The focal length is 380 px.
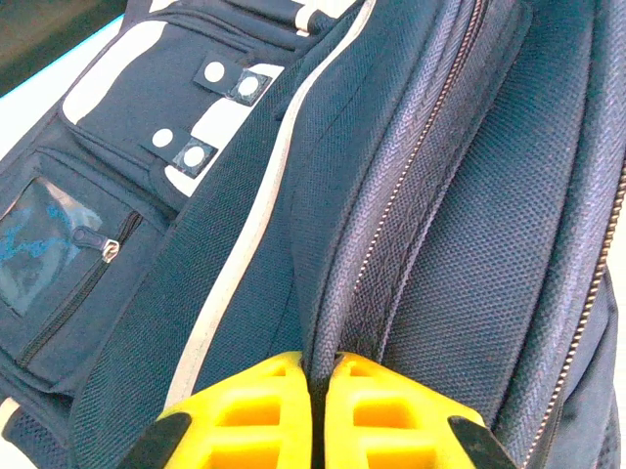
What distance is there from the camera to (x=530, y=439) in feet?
0.24

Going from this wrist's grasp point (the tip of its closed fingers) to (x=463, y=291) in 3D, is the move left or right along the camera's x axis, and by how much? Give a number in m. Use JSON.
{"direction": "right", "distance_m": 0.031}

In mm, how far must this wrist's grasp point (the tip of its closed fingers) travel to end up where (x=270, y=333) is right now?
23

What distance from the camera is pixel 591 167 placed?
7.6 centimetres

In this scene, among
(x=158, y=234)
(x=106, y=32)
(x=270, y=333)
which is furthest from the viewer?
(x=106, y=32)

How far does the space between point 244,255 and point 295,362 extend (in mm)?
53

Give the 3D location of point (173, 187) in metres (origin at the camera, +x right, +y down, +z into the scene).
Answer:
(-0.090, -0.030, 0.246)

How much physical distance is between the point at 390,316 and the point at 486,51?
0.221 feet

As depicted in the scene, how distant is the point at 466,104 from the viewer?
0.294ft

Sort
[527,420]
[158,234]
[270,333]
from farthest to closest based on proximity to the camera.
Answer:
1. [158,234]
2. [270,333]
3. [527,420]

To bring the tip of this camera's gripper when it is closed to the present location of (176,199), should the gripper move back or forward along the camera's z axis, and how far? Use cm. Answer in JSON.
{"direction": "forward", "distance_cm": 15.0}

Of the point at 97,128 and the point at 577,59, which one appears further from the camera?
the point at 97,128

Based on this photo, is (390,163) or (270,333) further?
(270,333)

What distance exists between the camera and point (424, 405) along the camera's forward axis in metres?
0.07

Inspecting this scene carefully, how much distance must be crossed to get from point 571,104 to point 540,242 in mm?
31

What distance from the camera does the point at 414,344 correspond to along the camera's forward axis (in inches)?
3.28

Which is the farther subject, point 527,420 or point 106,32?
point 106,32

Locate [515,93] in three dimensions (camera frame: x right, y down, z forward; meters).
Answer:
(0.048, -0.033, 0.089)

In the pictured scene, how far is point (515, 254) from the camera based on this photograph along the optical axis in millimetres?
78

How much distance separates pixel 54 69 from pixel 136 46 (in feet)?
0.58

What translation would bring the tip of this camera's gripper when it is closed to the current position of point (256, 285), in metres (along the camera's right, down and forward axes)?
(-0.019, -0.018, 0.027)

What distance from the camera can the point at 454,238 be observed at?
8.4 centimetres

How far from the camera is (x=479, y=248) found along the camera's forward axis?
8.1 cm

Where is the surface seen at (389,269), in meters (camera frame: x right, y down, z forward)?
(0.017, 0.008, 0.086)

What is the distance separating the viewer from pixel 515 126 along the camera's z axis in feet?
0.28

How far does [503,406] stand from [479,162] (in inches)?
2.06

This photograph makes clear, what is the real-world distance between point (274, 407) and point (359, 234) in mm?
38
